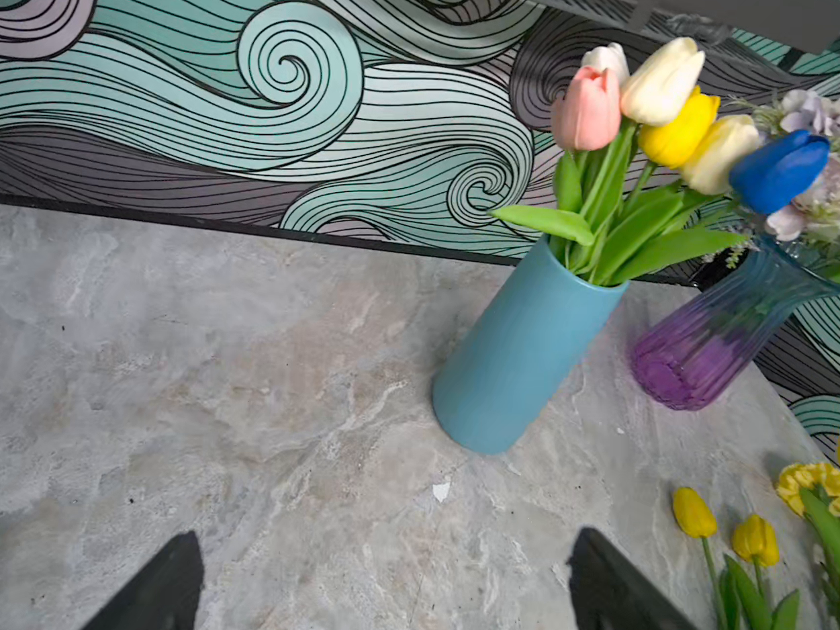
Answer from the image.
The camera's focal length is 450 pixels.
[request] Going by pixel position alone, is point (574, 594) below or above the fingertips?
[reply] below
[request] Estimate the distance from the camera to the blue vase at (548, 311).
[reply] 0.339 m
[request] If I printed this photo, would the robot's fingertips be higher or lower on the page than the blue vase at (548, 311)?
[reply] lower
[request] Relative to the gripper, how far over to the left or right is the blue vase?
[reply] 0.122 m to the right
